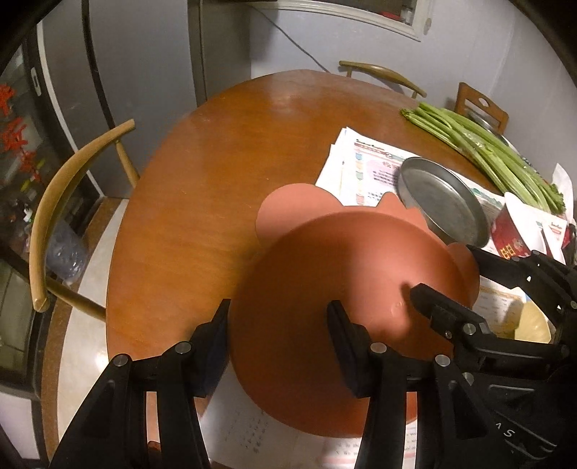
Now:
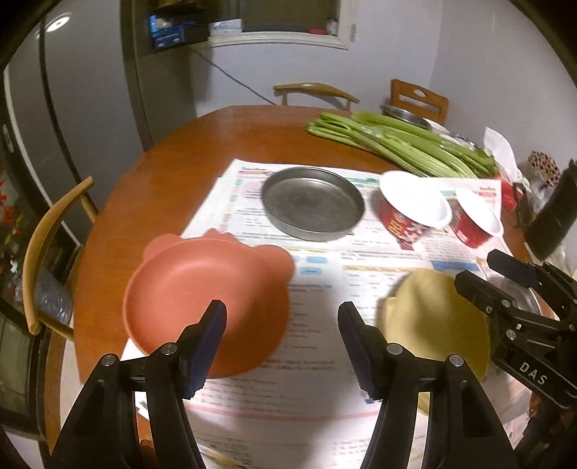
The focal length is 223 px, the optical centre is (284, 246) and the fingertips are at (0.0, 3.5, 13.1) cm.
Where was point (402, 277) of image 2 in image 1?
[511, 304]
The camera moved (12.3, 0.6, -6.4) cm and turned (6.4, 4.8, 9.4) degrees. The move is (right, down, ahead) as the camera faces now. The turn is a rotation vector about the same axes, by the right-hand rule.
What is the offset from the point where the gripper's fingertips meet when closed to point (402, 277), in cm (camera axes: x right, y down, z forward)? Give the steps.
In image 1: (511, 304)
Lens distortion: too large to triangulate
Depth by eye ≈ 22.9 cm
Right of the camera ≈ 13.5 cm
Down from the camera ≈ 3.6 cm
From the fingertips = (right, down, depth) - fingertips = (13.5, 3.6, 22.9) - (0.0, 3.5, 13.1) = (13.5, 0.1, 9.8) cm
Between the fingers? no
